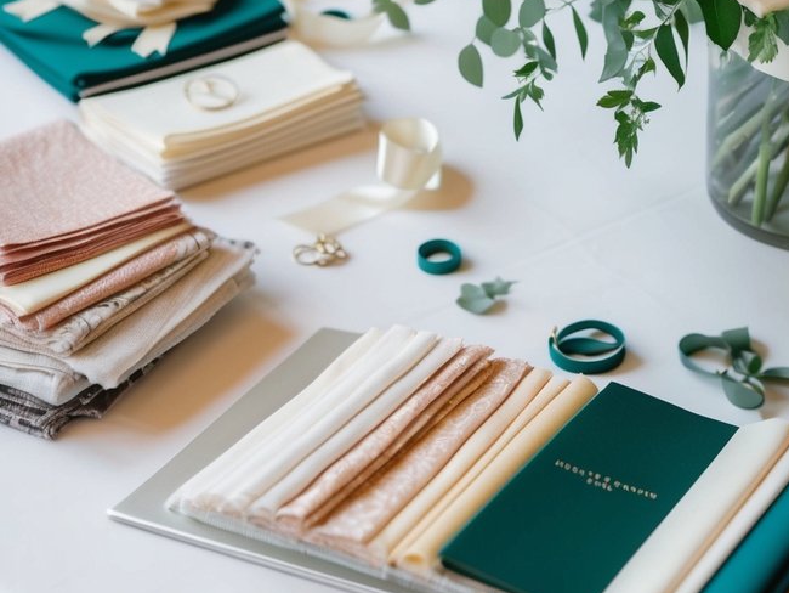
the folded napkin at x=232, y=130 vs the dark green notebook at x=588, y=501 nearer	The dark green notebook
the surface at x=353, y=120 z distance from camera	1.66 metres
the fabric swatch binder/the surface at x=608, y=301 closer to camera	The fabric swatch binder
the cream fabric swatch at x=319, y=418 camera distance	1.34 metres
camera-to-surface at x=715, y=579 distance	1.23 metres
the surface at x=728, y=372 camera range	1.41 metres
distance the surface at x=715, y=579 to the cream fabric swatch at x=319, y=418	0.24 metres
